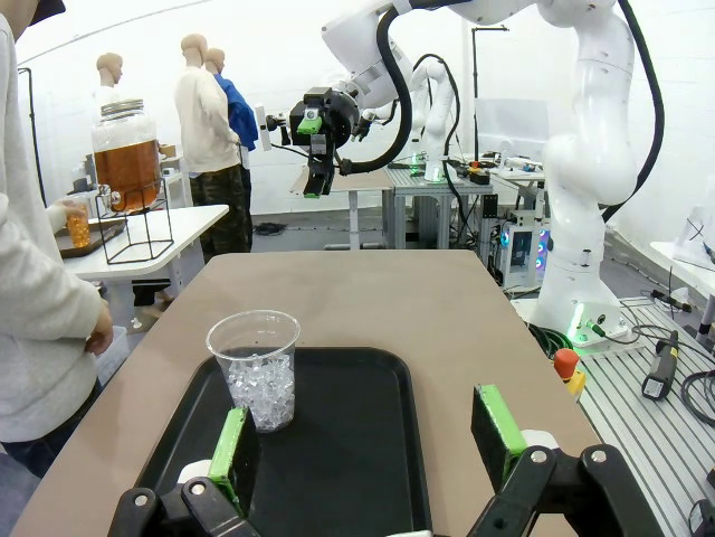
Q: Given 500 cm, is the spot at pixel 478,106 nearer the camera than that?
A: yes
Q: Given 500 cm, is the spot at pixel 454,237 nearer the camera than that?
A: yes
Q: Given 100 cm, is the spot at pixel 480,246 nearer the camera than that?
A: no
Q: Given 100 cm, is the spot at pixel 676,290 nearer the camera than that?
A: no
